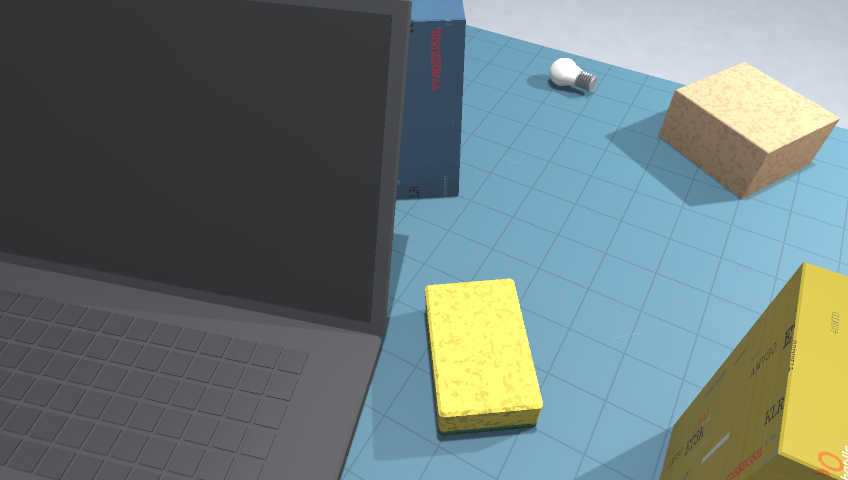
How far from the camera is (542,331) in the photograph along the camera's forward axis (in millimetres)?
407

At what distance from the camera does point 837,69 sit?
1.699m

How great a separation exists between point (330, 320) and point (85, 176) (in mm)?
200

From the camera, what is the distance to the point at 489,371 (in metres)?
0.352

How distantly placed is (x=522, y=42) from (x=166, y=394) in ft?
1.719

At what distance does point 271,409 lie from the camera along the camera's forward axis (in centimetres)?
35.8

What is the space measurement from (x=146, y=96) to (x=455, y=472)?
30.9 centimetres

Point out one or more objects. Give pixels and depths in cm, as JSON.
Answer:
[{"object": "sponge", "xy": [480, 358], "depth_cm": 35.8}]

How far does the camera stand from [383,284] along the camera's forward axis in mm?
378

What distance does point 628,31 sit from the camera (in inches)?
73.25

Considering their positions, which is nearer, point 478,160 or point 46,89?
point 46,89

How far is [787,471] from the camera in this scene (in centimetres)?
18.6

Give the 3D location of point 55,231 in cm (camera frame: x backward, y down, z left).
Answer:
(-42.0, -0.6, 27.4)

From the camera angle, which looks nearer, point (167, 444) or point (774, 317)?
point (774, 317)

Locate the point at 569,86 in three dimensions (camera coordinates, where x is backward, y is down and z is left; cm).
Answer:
(-60.1, -16.3, -15.5)

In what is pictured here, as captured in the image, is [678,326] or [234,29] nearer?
[234,29]

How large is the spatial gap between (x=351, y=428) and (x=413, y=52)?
252 mm

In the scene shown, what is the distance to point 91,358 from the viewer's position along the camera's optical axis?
0.385 metres
